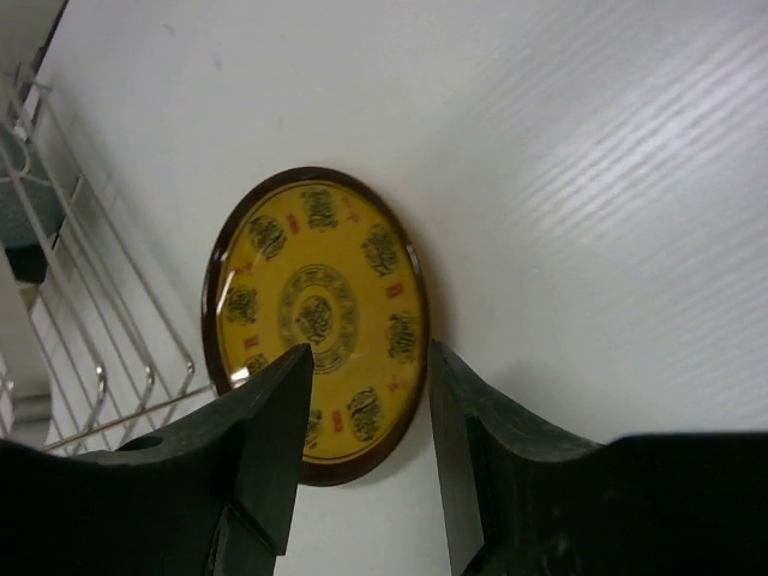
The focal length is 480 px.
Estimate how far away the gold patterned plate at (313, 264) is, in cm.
22.8
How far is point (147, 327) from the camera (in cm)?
33.2
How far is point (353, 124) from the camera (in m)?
0.22
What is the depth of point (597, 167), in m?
0.16
